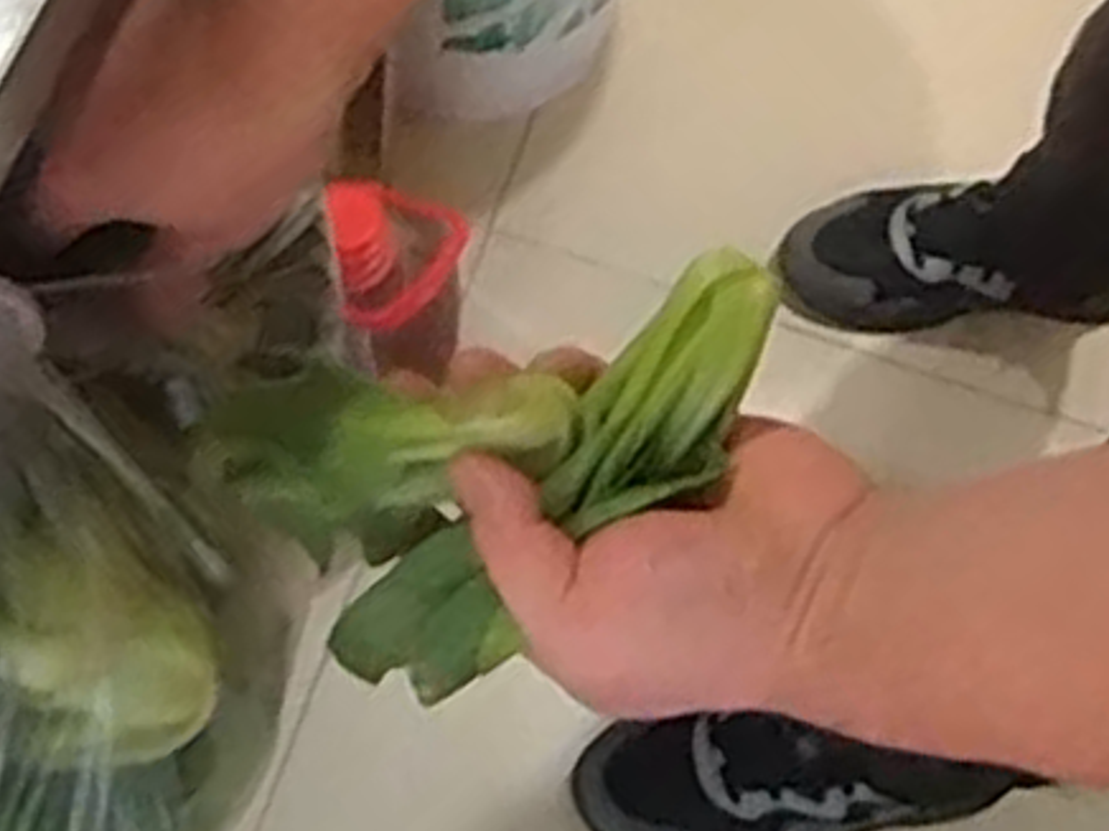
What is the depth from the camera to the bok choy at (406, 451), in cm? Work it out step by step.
Opposite edges: (207, 451), (779, 288)
Real size across the view ≈ 17.3 cm
Size in the image = sqrt((779 - 207)^2 + (451 - 288)^2) = 595 px
Focal length ≈ 1610 px
Depth = focal length * real size / size in the image = 1610 * 17.3 / 595 = 46.8 cm
